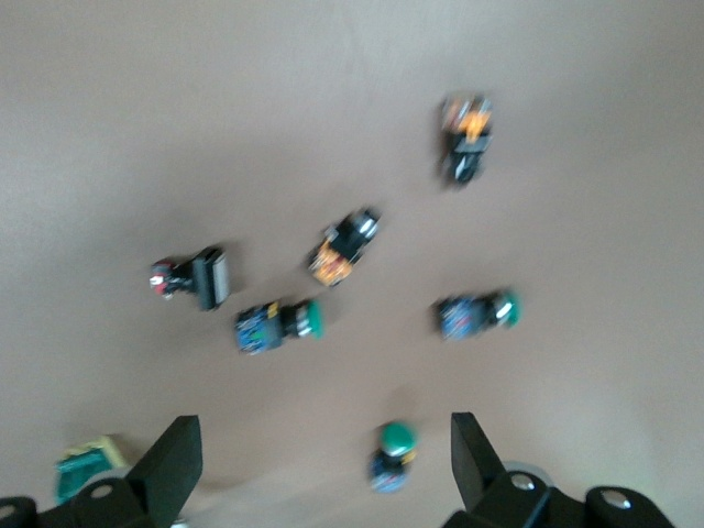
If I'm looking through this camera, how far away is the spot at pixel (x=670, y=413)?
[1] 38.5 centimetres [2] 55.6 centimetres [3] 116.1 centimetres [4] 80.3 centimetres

[2] 55.6 centimetres

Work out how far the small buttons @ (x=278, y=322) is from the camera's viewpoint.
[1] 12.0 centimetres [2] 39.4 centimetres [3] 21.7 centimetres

[2] 39.4 centimetres

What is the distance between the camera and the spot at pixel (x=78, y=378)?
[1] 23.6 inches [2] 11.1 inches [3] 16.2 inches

[3] 16.2 inches

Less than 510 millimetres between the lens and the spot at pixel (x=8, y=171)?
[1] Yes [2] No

[1] Yes

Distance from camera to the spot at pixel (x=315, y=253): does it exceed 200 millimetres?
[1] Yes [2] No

[1] Yes

